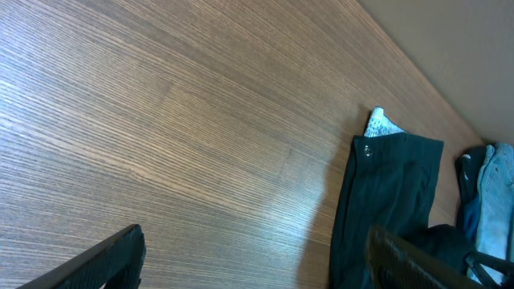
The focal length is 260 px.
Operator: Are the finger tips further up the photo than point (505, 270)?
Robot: yes
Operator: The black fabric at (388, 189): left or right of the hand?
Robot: right
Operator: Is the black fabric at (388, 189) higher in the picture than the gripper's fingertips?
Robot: yes
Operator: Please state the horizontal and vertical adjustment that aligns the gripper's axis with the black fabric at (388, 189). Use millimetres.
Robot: right by 216 millimeters / down by 183 millimeters
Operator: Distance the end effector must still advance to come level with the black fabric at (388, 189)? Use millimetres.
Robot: 284 millimeters
